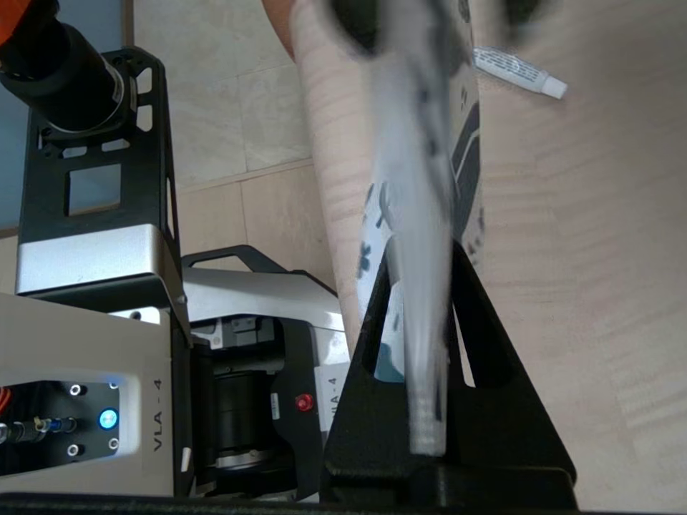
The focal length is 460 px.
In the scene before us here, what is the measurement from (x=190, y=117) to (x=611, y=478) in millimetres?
1501

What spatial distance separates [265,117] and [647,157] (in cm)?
126.3

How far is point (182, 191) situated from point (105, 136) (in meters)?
0.874

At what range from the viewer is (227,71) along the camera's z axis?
150.1 cm

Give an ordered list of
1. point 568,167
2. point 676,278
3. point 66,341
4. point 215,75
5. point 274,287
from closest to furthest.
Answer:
1. point 676,278
2. point 568,167
3. point 66,341
4. point 274,287
5. point 215,75

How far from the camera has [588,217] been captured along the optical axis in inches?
9.78

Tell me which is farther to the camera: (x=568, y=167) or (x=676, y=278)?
(x=568, y=167)

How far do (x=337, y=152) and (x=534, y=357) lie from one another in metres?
0.169

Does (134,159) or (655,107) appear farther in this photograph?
(134,159)

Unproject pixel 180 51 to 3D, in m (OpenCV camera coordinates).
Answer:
(-0.537, -0.691, 1.590)

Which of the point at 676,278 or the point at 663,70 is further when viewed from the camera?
the point at 663,70

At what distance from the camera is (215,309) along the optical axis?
895 mm

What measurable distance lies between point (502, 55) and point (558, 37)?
1.75 inches

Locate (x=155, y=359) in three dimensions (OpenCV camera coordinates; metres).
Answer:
(-0.171, 0.094, 0.442)

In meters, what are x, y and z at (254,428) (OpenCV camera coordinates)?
(-0.143, 0.282, 0.773)

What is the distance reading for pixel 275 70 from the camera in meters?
1.449

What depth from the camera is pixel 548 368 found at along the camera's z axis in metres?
0.227

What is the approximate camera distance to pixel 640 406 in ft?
0.697

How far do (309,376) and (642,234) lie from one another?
0.649 meters

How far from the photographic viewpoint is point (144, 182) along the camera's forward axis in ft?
1.701

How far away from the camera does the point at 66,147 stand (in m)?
0.548

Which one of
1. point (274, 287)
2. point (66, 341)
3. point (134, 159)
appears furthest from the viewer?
point (274, 287)

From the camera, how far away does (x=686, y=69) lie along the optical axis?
10.45 inches
